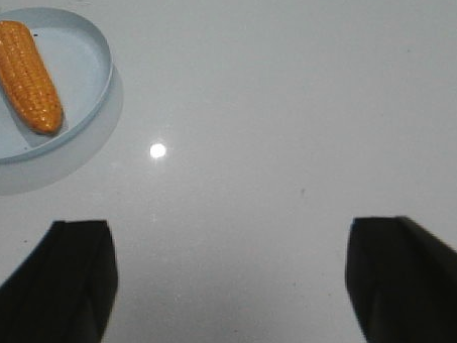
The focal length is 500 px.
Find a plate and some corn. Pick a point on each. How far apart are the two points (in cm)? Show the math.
Plate: pixel (86, 54), depth ≈ 50.3 cm
Corn: pixel (21, 74), depth ≈ 43.9 cm
Offset in the image plane ≈ 4.7 cm
Depth offset = 50.3 − 43.9 = 6.4 cm
Straight-line distance = √(offset in the image plane² + depth offset²) = √(4.7² + 6.4²) = 7.9 cm
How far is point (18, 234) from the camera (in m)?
0.396
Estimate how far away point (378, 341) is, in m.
0.091
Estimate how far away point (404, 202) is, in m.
0.391
